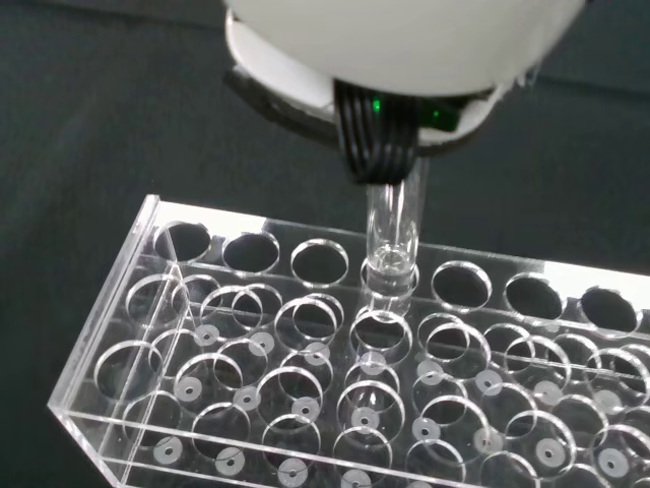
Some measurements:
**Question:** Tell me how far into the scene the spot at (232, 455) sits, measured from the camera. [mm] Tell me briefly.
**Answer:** The spot at (232, 455) is at a depth of 236 millimetres.

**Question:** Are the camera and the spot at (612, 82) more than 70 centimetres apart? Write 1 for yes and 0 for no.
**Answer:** 0

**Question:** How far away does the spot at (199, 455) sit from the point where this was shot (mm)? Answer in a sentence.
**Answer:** The camera is separated from the spot at (199, 455) by 236 millimetres.

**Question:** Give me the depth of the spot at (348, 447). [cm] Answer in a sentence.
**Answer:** The spot at (348, 447) appears at a camera distance of 23.8 centimetres.

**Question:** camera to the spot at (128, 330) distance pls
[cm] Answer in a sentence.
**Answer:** From the lens, the spot at (128, 330) is about 21.0 centimetres away.

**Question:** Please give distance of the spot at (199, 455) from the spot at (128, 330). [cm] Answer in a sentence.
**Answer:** The actual distance between the spot at (199, 455) and the spot at (128, 330) is close to 6.0 centimetres.

